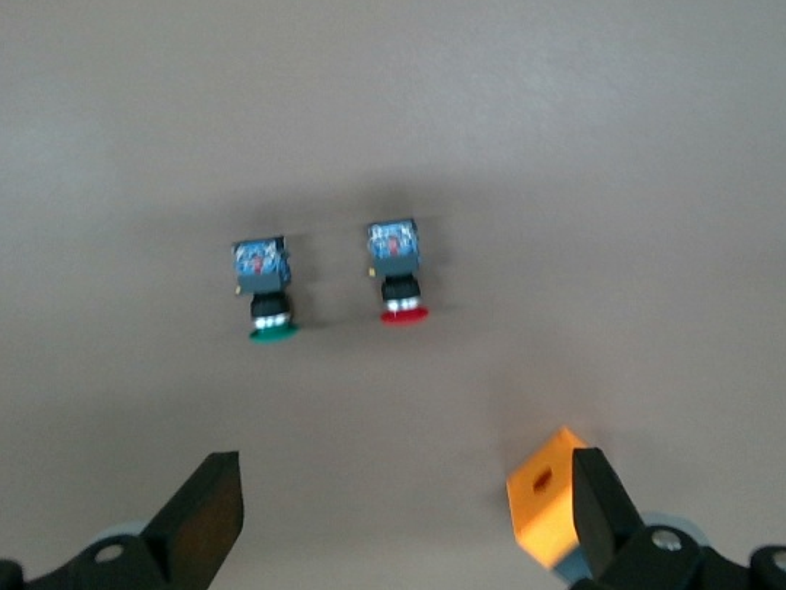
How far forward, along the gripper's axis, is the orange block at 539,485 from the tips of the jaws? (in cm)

25.7 centimeters

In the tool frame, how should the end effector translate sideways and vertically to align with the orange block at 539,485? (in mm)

87 millimeters to the right, then 152 millimeters down

